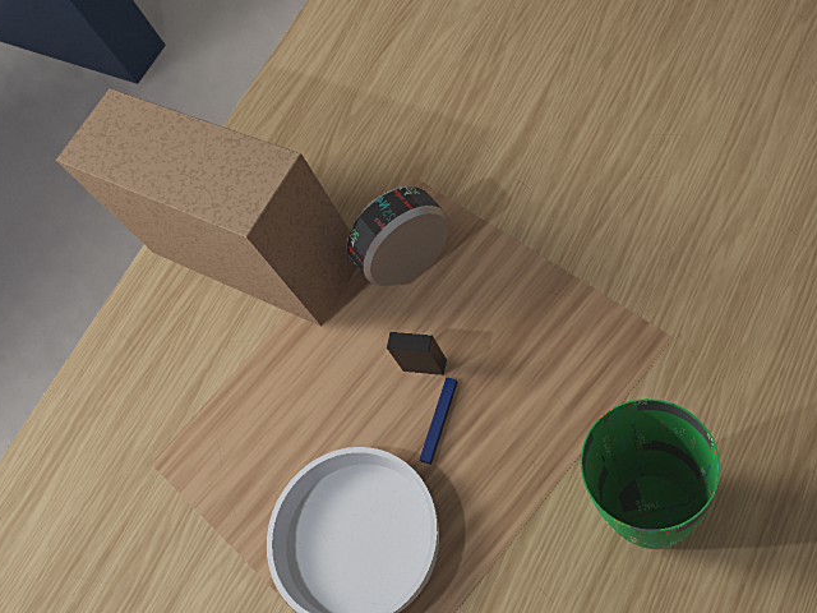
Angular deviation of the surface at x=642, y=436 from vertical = 6°
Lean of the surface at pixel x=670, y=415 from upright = 2°
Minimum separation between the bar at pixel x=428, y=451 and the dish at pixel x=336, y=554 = 0.01 metres
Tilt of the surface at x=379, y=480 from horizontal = 0°
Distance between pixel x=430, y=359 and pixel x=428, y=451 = 0.07 metres
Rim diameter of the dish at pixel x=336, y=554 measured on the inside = 0.12 metres
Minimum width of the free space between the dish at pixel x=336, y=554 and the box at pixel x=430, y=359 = 0.07 metres
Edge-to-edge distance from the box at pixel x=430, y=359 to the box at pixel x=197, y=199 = 0.08 metres
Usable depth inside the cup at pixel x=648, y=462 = 0.12 metres
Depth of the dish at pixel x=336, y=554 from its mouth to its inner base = 0.02 metres
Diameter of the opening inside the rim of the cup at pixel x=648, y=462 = 0.08 metres
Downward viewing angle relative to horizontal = 60°
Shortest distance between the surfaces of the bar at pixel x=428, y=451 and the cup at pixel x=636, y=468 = 0.14 metres
